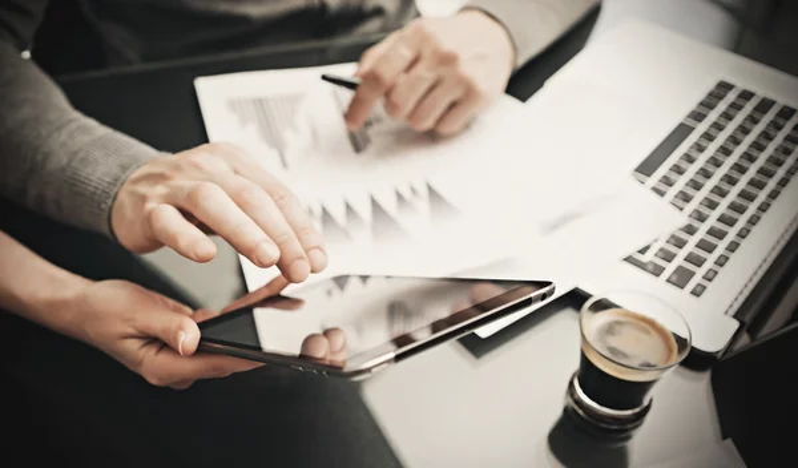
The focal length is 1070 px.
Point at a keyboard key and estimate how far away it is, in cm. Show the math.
Pixel: (664, 150)
Opposite edges: (640, 173), (689, 125)
Span in pixels = √((689 - 640)² + (173 - 125)²) = 69 px
Actual span ≈ 5.4 cm
Depth = focal length × actual span / span in pixels = 1070 × 5.4 / 69 = 83.7 cm
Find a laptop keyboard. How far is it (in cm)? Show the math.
Pixel: (718, 182)
Opposite edges: (668, 281), (761, 97)
Span in pixels = √((761 - 668)² + (281 - 97)²) = 206 px
Actual span ≈ 15.8 cm
Depth = focal length × actual span / span in pixels = 1070 × 15.8 / 206 = 82.1 cm
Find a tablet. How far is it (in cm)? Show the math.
Pixel: (365, 321)
Opposite edges: (200, 342), (553, 291)
Span in pixels = √((553 - 200)² + (342 - 291)²) = 357 px
Actual span ≈ 22.7 cm
Depth = focal length × actual span / span in pixels = 1070 × 22.7 / 357 = 68.0 cm
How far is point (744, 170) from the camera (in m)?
0.82
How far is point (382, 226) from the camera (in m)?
0.78
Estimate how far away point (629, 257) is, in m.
0.75
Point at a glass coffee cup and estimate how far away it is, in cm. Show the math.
Pixel: (624, 356)
Opposite edges: (593, 424), (651, 295)
Span in pixels = √((651 - 593)² + (424 - 295)²) = 141 px
Actual span ≈ 9.0 cm
Depth = focal length × actual span / span in pixels = 1070 × 9.0 / 141 = 68.3 cm
